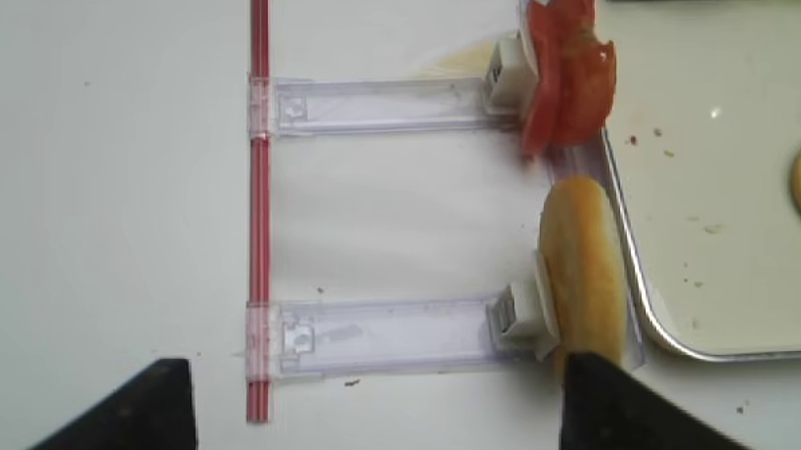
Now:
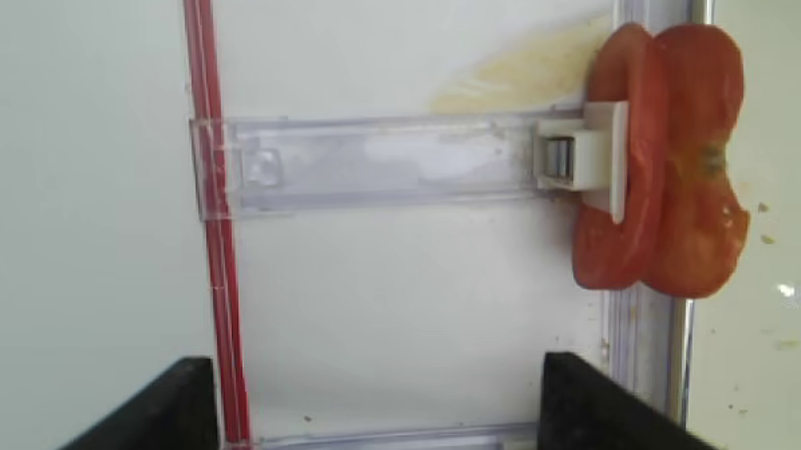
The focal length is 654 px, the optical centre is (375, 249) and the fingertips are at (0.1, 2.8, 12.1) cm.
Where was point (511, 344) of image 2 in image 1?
[484, 230]
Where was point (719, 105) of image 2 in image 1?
[580, 3]
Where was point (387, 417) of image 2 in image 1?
[389, 286]
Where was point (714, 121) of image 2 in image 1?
[580, 14]
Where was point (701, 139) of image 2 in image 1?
[576, 28]
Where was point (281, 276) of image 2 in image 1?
[304, 179]
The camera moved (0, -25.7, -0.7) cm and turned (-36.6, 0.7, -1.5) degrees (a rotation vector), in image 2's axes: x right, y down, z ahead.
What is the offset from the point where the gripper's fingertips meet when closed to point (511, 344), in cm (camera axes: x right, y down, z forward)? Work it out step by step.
Match in image 1: (484, 230)
Lens distortion: small
Without the rotation = (484, 230) rotated by (36.6, -0.7, 1.5) degrees = (511, -262)
Shift in y = -262 - 344 = -606 px
Pixels from centre = -262 - 249 = -511 px
Depth = (focal length · move down - pixels from centre · move ahead) / shift = (654 · (-25.7) - (-511) · (-0.7)) / (-606) = (-16807.8 - 357.7) / (-606) = -17165.5 / (-606) = 28.3 cm
Right of the camera = (x - centre x) · depth / focal length = (511 - 375) · 28.3 / 654 = 5.9 cm
Down from the camera = (y - centre y) · depth / focal length = (344 - 249) · 28.3 / 654 = 4.1 cm
From the fingertips = (right, down, depth) - fingertips = (5.9, 4.1, 28.3) - (0.1, 2.8, 12.1) = (5.8, 1.3, 16.2) cm
Would closing now pinch that exact spot? no
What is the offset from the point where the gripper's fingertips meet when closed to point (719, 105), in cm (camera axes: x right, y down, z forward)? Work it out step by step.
Match in image 1: (580, 3)
Lens distortion: small
Without the rotation = (580, 3) rotated by (36.6, -0.7, 1.5) degrees = (734, -748)
Shift in y = -748 - 105 = -853 px
Pixels from centre = -748 - 249 = -997 px
Depth = (focal length · move down - pixels from centre · move ahead) / shift = (654 · (-25.7) - (-997) · (-0.7)) / (-853) = (-16807.8 - 697.9) / (-853) = -17505.7 / (-853) = 20.5 cm
Right of the camera = (x - centre x) · depth / focal length = (719 - 375) · 20.5 / 654 = 10.8 cm
Down from the camera = (y - centre y) · depth / focal length = (105 - 249) · 20.5 / 654 = -4.5 cm
From the fingertips = (right, down, depth) - fingertips = (10.8, -4.5, 20.5) - (0.1, 2.8, 12.1) = (10.7, -7.3, 8.4) cm
Would closing now pinch that exact spot? no
